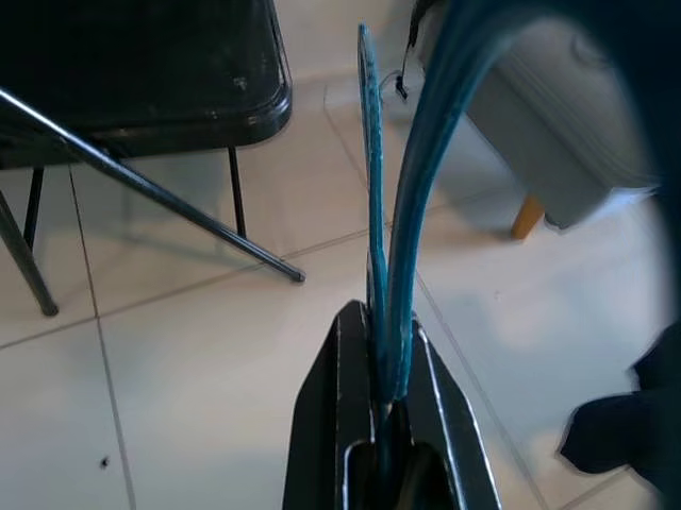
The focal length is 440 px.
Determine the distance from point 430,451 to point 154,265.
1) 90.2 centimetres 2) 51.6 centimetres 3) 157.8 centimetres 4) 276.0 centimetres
1)
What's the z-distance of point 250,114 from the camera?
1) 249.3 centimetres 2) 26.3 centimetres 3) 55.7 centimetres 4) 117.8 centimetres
3)
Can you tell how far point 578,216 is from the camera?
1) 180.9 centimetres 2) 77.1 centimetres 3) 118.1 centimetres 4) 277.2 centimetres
2)
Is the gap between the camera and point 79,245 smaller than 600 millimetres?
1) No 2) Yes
1)
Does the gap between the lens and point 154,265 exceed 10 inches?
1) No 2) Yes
2)
